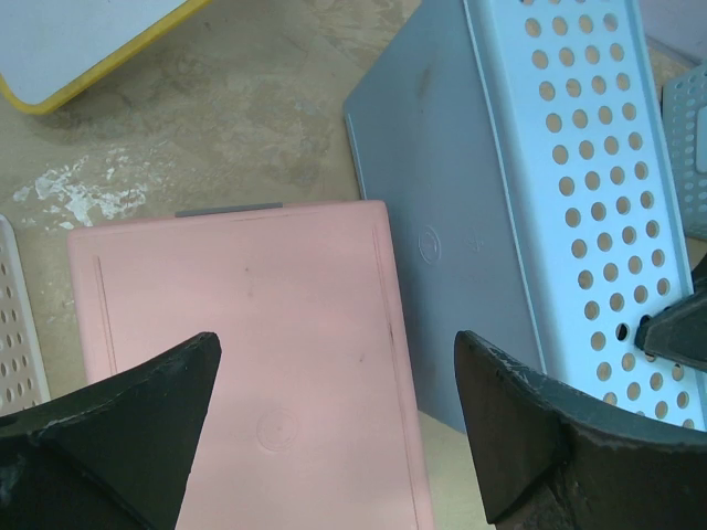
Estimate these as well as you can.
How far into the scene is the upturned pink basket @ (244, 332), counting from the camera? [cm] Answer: 25 centimetres
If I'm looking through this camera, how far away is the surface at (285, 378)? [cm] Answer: 26 centimetres
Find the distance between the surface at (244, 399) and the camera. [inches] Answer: 10 inches
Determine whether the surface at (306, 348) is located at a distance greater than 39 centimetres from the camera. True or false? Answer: false
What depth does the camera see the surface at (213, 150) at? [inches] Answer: 13 inches
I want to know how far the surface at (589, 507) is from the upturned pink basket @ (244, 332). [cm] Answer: 21 centimetres
